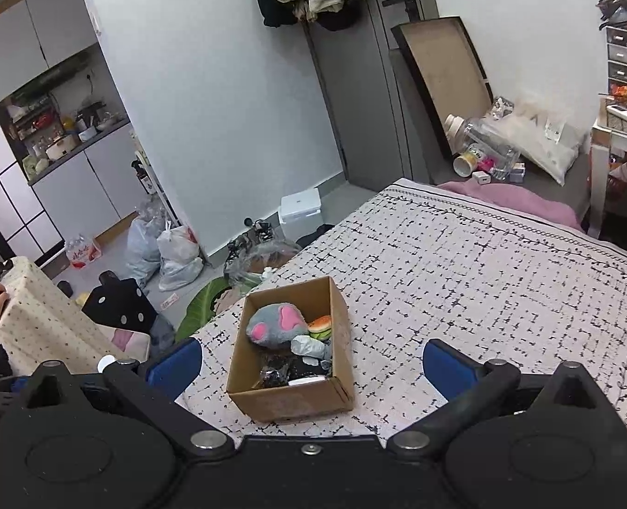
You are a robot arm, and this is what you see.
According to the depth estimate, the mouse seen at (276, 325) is 20.4 in from the camera.
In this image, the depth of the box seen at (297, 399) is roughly 16.5 in.
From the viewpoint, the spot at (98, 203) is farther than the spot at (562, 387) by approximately 83.6 in.
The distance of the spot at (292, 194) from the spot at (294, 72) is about 25.0 in.
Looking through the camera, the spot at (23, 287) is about 21.9 in away.
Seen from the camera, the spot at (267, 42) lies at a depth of 54.6 in.
